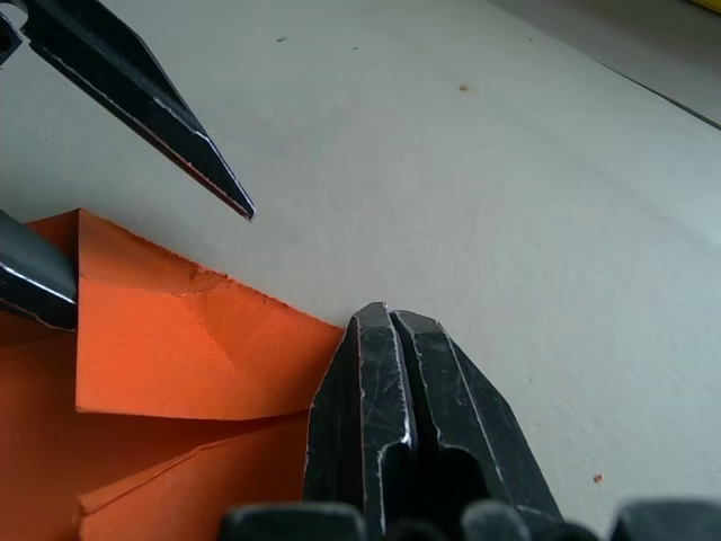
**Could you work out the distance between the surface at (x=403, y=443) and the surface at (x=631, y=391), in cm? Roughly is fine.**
7

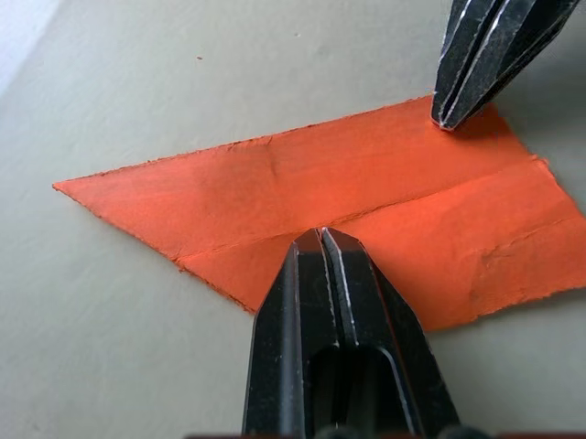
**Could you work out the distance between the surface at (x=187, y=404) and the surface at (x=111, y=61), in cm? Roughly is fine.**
13

